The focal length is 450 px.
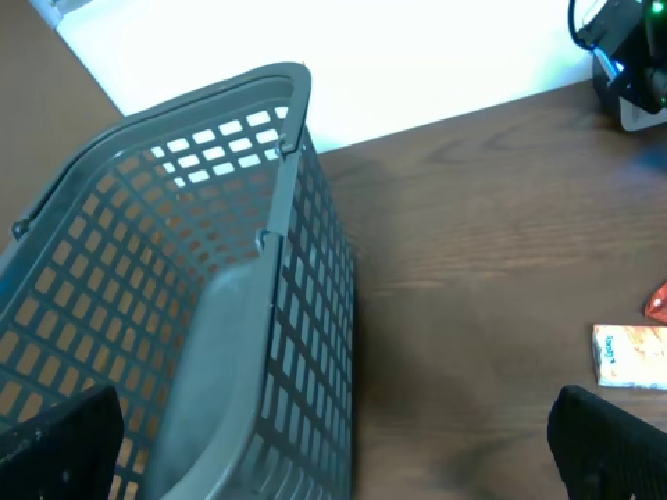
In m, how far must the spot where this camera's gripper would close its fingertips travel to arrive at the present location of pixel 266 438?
0.156

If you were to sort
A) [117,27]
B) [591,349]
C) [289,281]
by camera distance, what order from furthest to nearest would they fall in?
[117,27] → [591,349] → [289,281]

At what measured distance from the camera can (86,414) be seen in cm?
8.3

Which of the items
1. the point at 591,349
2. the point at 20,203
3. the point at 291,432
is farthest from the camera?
the point at 20,203

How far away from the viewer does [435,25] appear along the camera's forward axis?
2.162 ft

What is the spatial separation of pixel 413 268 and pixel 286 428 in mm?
353

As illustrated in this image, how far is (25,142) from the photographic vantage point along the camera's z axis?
1.966 feet

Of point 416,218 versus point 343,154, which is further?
point 343,154

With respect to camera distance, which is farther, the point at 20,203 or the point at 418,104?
the point at 418,104

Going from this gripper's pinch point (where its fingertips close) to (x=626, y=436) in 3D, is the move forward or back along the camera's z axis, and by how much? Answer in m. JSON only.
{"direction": "back", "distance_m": 0.024}

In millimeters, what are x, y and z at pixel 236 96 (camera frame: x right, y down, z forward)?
(-100, -158, 463)

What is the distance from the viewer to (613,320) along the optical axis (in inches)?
17.47

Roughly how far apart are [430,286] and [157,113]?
36.8 centimetres

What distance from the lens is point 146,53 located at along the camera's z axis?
717mm

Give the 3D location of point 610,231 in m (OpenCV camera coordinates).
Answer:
(0.314, -0.021, 0.510)

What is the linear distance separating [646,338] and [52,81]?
0.810 m

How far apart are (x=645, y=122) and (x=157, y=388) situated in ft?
2.278

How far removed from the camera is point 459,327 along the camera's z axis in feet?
1.642

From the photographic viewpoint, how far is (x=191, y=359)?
22.42 inches

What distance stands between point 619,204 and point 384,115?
0.392 metres

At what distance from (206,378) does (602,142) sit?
0.597m

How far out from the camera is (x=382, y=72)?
71.8 cm

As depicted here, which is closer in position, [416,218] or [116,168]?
[116,168]

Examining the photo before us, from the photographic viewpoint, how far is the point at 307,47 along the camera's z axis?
69.6 centimetres

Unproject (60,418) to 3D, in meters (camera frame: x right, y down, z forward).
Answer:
(-0.047, 0.029, 0.076)

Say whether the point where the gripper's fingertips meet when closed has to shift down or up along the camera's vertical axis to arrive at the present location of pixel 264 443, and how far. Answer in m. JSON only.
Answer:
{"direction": "down", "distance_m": 0.067}

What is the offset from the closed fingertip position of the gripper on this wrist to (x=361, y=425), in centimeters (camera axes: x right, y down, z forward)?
(3.1, 14.8, 37.2)
